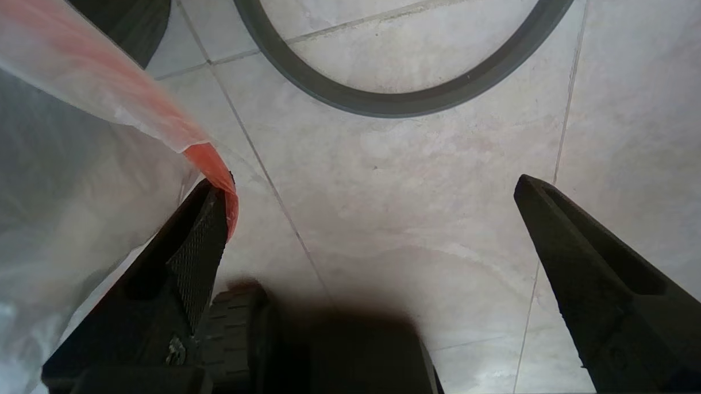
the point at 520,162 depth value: 399 mm
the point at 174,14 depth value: 272 mm
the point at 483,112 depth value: 353 mm
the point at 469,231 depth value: 469 mm
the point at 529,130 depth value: 372 mm
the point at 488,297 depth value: 581 mm
